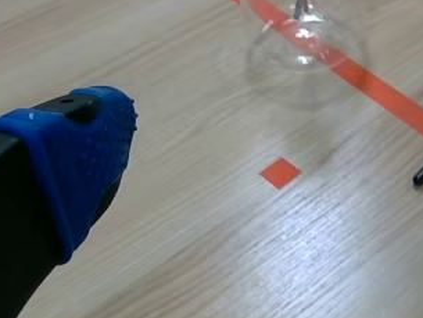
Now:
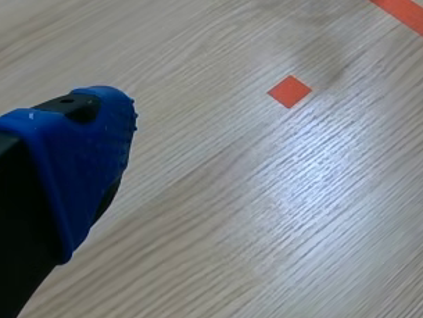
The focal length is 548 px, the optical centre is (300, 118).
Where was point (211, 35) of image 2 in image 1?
[208, 117]
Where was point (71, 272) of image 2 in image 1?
out of view
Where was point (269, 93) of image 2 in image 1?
[261, 174]
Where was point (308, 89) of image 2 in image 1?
[298, 171]
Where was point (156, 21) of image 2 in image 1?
[156, 103]
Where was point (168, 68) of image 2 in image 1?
[166, 148]
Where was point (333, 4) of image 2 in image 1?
[323, 92]
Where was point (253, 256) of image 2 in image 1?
out of view
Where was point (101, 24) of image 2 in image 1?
hidden
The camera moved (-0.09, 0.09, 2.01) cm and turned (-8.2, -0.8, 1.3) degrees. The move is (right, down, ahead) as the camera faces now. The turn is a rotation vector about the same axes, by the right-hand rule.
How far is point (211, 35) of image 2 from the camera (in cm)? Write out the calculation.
Match in image 1: (208, 117)
Lens distortion: small
Corrected for the turn = (208, 117) rotated by (8.2, 0.8, -1.3) degrees = (214, 40)
Disparity in y = 40 − 35 = 5 px, too small to triangulate
Depth ≈ 36.7 cm
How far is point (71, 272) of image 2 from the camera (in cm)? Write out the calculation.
Match in image 1: out of view, so can't triangulate
Depth ≈ 27.5 cm
